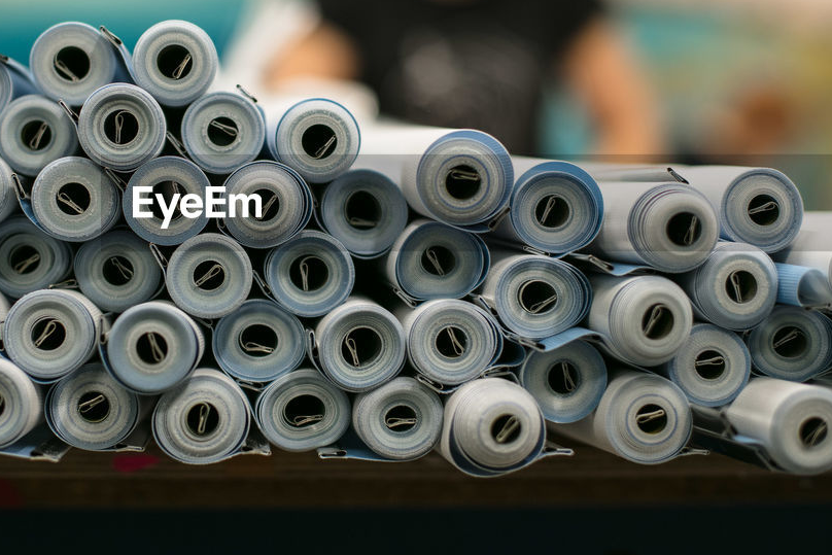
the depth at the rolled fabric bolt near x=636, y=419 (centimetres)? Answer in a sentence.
It's roughly 68.7 centimetres from the lens.
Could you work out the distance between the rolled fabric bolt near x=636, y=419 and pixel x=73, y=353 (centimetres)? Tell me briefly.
Just about 36.1 centimetres.
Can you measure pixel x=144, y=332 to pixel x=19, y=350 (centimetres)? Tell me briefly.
Around 8.1 centimetres, point to point.
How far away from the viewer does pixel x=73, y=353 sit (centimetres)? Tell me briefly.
Looks like 67.8 centimetres.
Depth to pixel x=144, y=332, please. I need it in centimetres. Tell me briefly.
Depth: 67.5 centimetres.
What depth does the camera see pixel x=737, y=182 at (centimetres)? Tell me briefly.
Close to 71.7 centimetres.
